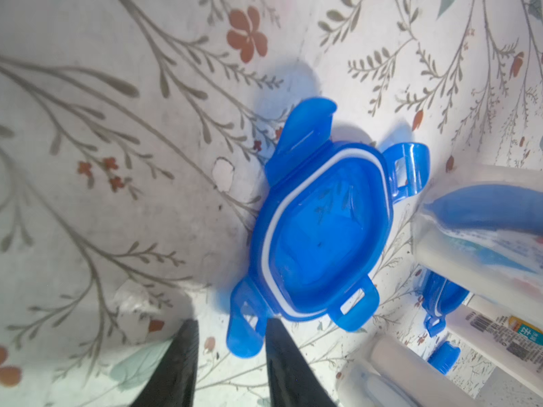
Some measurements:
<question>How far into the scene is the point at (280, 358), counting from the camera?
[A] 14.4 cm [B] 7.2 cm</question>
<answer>[B] 7.2 cm</answer>
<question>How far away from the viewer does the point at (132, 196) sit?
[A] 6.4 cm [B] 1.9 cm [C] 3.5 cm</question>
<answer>[A] 6.4 cm</answer>
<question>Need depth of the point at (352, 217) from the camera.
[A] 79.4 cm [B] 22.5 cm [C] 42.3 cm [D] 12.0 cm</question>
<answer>[D] 12.0 cm</answer>
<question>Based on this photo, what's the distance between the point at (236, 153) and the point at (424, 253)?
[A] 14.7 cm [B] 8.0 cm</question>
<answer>[A] 14.7 cm</answer>
